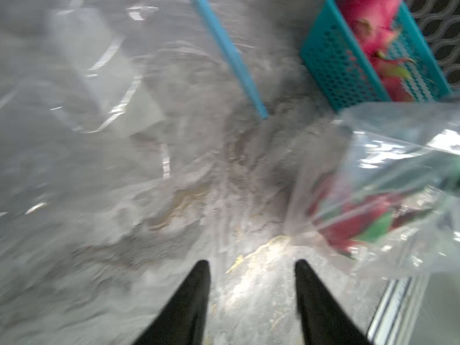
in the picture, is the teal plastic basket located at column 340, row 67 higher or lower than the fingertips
Higher
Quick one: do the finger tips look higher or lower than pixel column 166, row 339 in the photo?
Higher
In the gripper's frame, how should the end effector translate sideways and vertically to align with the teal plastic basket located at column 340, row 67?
Right 141 millimetres; up 76 millimetres
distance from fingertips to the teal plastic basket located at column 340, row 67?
About 329 millimetres
